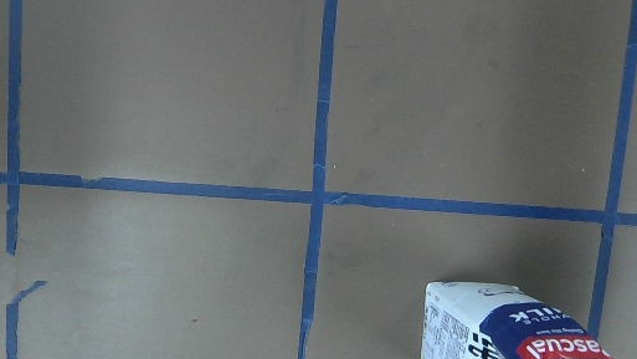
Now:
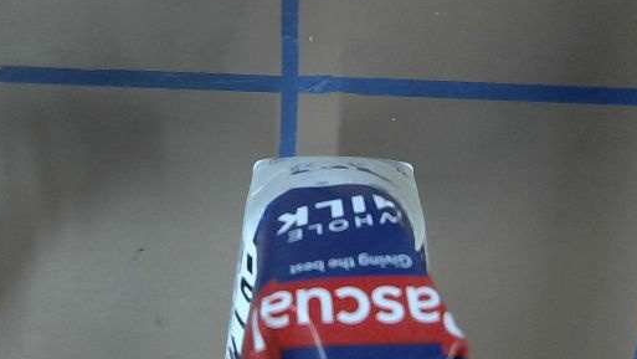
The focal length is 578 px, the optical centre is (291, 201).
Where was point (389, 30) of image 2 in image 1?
[390, 162]
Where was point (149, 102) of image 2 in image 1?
[212, 207]
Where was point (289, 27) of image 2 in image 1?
[319, 158]
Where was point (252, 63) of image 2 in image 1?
[291, 182]
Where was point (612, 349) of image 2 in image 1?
out of view
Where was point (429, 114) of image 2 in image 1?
[418, 222]
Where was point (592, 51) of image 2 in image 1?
[534, 182]
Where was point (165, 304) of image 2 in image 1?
out of view
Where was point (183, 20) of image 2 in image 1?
[242, 149]
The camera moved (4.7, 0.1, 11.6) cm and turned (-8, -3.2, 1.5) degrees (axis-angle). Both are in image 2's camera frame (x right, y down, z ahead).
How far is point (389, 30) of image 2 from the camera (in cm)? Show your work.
Match in image 1: (390, 162)
Lens distortion: small
With the camera's turn undone = (390, 162) rotated by (8, 3.2, -1.5) degrees = (424, 76)
Shift in y = 76 - 30 = 46 px
Pixels from centre = 76 - 201 = -125 px
Depth = (focal length · move down - pixels from centre · move ahead) / shift = (578 · 0.1 - (-125) · 11.6) / 46 = (57.8 - (-1450)) / 46 = 1507.8 / 46 = 32.8 cm
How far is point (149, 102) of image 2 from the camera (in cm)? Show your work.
Match in image 1: (212, 207)
Lens distortion: small
With the camera's turn undone = (212, 207) rotated by (8, 3.2, -1.5) degrees = (243, 128)
Shift in x = 243 - 149 = 94 px
Pixels from centre = 243 - 291 = -48 px
Depth = (focal length · move right - pixels from centre · move ahead) / shift = (578 · 4.7 - (-48) · 11.6) / 94 = (2716.6 - (-556.8)) / 94 = 3273.4 / 94 = 34.8 cm
